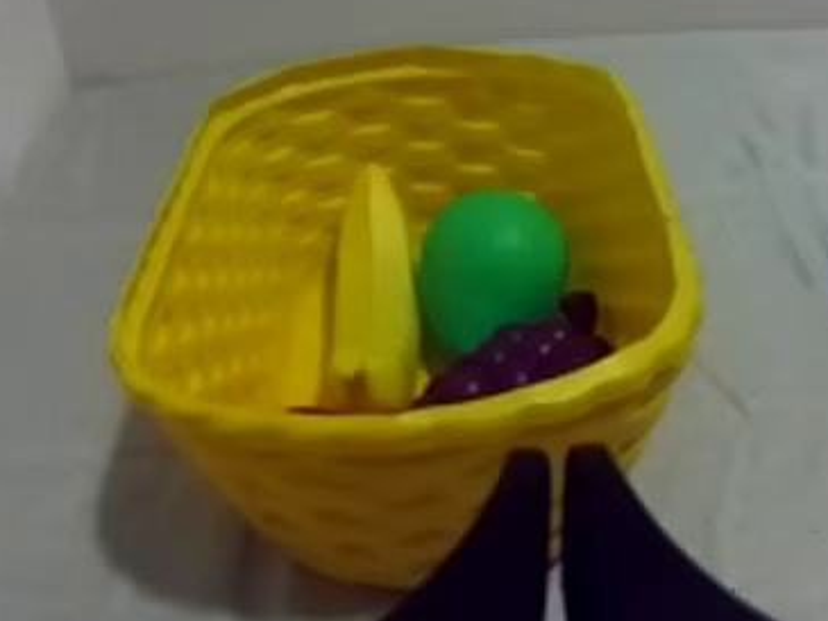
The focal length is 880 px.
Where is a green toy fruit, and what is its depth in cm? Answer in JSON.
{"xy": [495, 245], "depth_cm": 35.7}
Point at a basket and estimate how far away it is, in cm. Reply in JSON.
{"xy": [357, 488], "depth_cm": 23.5}
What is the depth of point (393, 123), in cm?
41.1
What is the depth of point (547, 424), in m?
0.234
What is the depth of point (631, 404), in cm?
25.1
